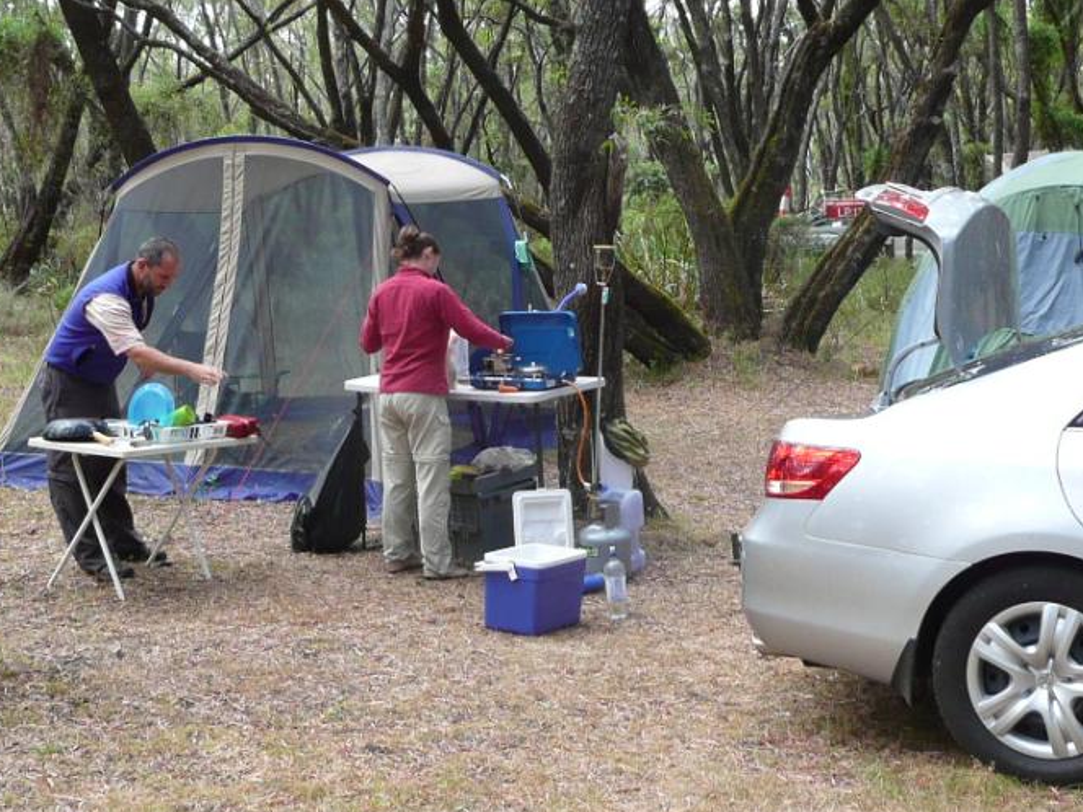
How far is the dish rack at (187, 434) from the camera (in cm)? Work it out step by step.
Endpoints: (152, 438), (221, 433)
Real size ≈ 31.5 cm
Apparent size = √((221 − 152)² + (438 − 433)²) = 69 px
Focal length ≈ 1600 px
Depth = focal length × real size ÷ apparent size = 1600 × 31.5 ÷ 69 = 730.4 cm
